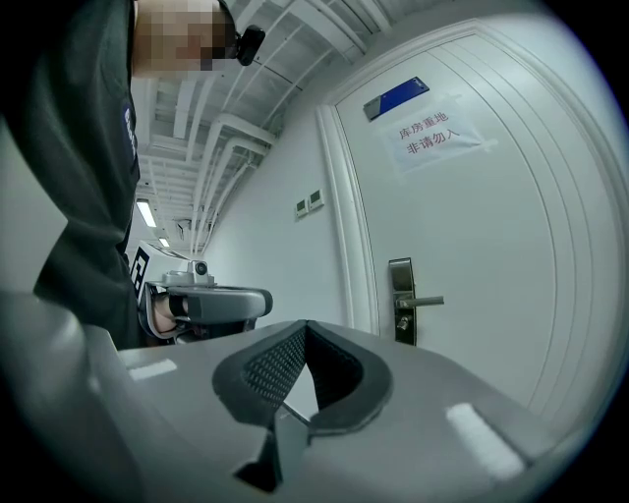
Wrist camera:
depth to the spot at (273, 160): 110.8 cm
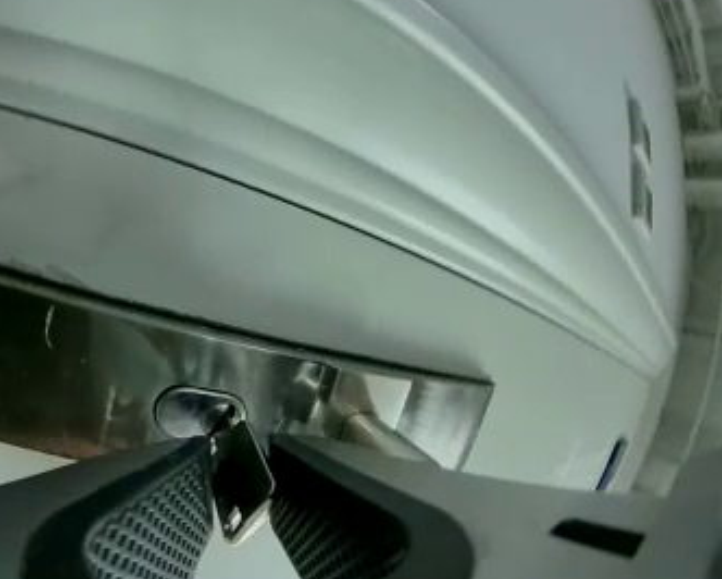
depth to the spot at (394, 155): 15.8 cm
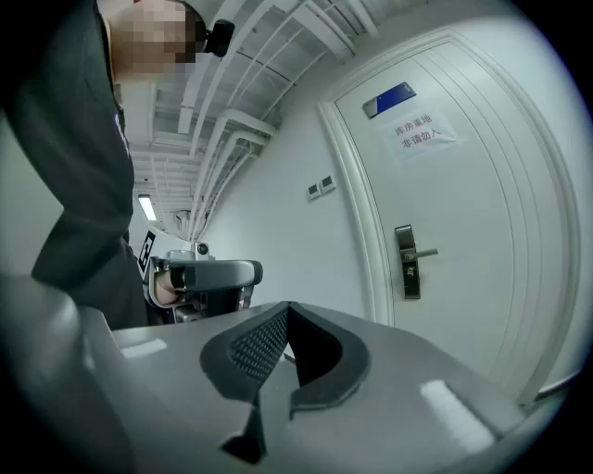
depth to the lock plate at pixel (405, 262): 53.5 cm
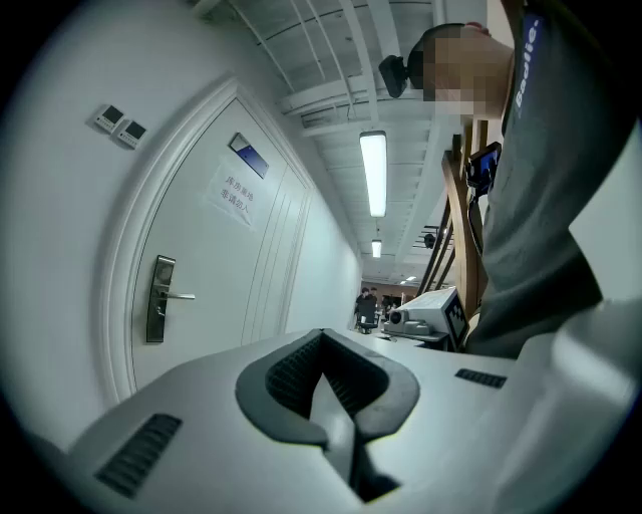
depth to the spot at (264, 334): 96.0 cm
